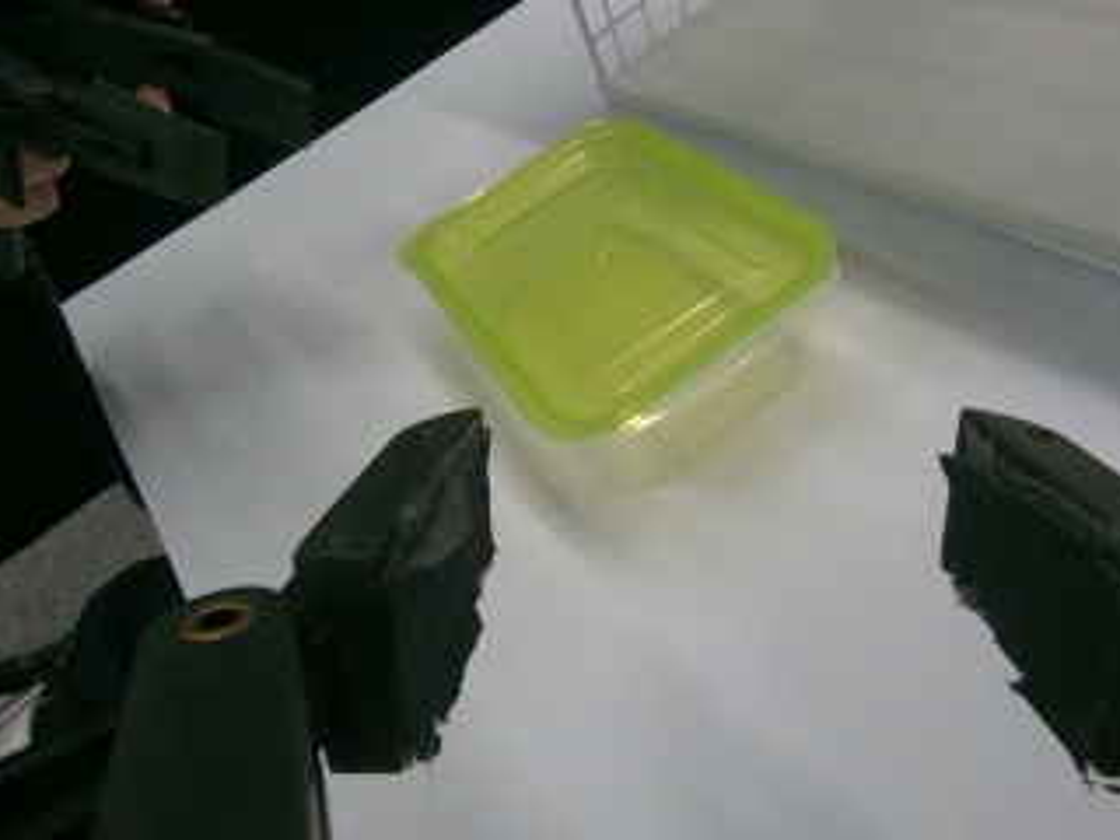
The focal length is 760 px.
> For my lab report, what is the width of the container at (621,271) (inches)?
4.5in.
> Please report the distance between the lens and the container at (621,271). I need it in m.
0.330m.
